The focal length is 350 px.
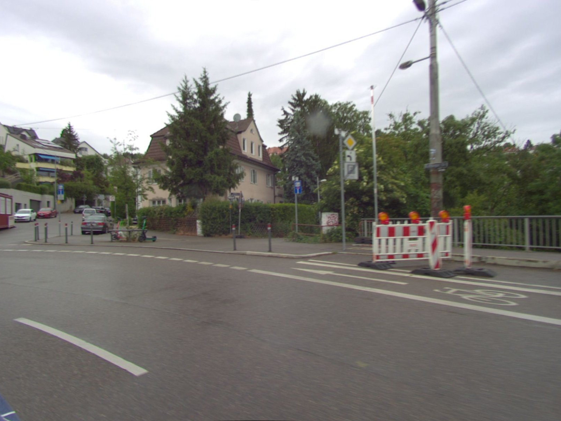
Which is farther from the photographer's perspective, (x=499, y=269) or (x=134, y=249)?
(x=134, y=249)

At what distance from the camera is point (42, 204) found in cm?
5543

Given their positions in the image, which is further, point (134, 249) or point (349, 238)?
point (349, 238)

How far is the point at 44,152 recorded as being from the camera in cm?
6834

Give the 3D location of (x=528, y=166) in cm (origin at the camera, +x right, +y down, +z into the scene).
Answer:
(2052, -358, 3049)

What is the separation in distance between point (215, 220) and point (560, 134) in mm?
26320

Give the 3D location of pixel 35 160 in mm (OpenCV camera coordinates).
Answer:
(-50502, -10048, 68926)

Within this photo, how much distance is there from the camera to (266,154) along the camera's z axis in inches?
1699

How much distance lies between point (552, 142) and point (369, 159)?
63.2 ft

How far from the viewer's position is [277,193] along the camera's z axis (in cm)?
4473

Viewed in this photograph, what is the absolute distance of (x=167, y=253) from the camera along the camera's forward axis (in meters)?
12.4

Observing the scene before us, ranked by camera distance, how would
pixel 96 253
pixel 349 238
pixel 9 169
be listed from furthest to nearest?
pixel 9 169 → pixel 349 238 → pixel 96 253

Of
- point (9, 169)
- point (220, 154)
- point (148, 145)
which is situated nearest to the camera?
point (220, 154)

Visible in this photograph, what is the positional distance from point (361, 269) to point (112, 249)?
9.93 m

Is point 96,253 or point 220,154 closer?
point 96,253

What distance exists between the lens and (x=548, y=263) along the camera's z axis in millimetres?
8177

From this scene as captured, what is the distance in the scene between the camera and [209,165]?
2593cm

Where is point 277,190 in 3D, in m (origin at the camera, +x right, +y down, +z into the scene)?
(-0.40, -2.50, 44.84)

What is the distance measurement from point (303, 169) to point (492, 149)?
56.6ft

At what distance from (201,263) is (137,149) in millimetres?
10490

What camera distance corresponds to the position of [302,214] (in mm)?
29502

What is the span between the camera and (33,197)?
52282mm

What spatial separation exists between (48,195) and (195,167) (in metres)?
44.8
